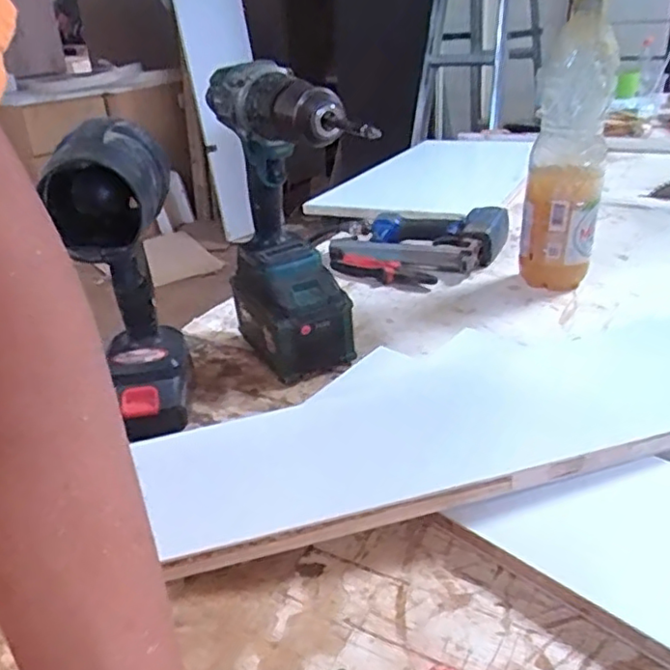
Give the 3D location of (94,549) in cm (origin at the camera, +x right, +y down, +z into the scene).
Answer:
(-8.7, 7.7, 22.8)

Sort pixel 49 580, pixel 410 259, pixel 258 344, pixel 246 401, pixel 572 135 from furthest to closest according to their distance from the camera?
pixel 410 259, pixel 572 135, pixel 258 344, pixel 246 401, pixel 49 580

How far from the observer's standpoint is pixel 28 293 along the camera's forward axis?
231mm

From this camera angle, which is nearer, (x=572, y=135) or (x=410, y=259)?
(x=572, y=135)

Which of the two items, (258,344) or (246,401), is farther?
(258,344)

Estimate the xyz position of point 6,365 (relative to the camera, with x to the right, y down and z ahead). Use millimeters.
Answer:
(-117, 11, 225)

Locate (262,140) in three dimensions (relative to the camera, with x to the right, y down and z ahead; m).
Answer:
(-0.062, -0.165, 0.538)

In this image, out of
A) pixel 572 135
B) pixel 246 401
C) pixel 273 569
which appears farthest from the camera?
pixel 572 135

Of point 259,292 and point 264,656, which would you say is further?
point 259,292

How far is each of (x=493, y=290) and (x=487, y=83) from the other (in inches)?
78.25

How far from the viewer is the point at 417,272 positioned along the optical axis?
836 mm

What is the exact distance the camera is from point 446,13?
91.55 inches

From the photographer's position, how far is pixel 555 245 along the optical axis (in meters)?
0.75

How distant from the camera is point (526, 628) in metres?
0.36

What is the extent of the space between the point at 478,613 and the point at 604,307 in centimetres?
47.6

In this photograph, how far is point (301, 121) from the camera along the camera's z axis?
460 millimetres

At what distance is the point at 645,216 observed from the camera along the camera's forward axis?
1.07 metres

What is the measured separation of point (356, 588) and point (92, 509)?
0.704 feet

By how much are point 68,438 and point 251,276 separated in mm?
387

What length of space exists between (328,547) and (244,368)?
0.883 feet

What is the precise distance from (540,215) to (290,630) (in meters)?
0.56

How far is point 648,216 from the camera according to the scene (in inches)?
42.19

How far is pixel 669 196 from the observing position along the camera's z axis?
3.847 feet
